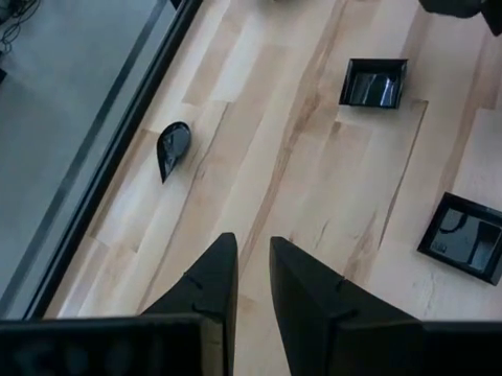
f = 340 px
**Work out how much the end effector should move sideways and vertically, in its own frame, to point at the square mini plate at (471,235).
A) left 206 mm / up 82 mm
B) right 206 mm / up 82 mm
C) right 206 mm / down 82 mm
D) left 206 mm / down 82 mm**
C

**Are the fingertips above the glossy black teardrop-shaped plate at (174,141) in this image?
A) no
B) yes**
A

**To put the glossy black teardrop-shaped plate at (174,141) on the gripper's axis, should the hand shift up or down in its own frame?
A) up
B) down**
B

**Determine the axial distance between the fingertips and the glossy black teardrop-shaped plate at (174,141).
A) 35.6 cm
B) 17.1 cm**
A

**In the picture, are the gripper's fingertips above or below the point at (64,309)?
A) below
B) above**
B

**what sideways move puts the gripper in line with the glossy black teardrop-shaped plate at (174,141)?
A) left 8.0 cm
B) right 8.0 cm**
A

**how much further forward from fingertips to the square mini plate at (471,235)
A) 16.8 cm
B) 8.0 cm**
A

